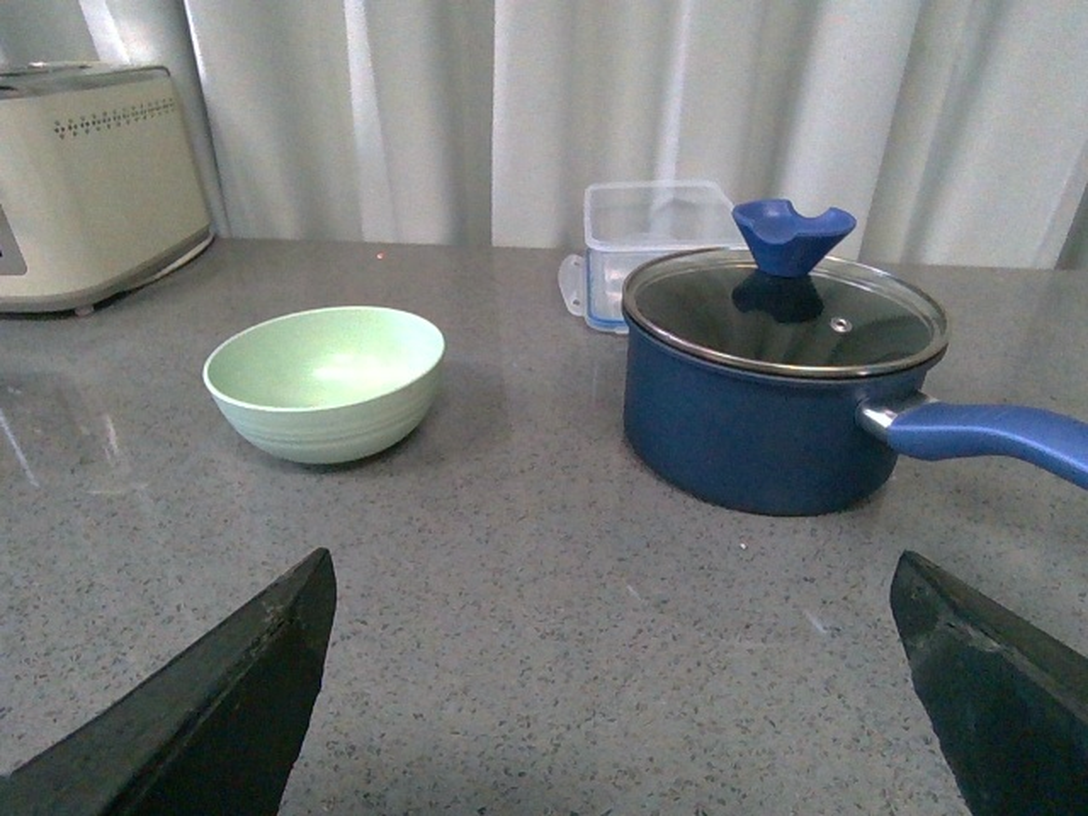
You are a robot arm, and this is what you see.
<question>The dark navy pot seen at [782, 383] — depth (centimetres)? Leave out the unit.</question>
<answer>29.3</answer>
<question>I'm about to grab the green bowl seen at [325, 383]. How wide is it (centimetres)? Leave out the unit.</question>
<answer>12.0</answer>
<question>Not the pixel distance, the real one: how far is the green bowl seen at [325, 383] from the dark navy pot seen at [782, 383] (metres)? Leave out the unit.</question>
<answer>0.280</answer>
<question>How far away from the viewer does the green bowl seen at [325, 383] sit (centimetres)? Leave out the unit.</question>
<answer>43.2</answer>
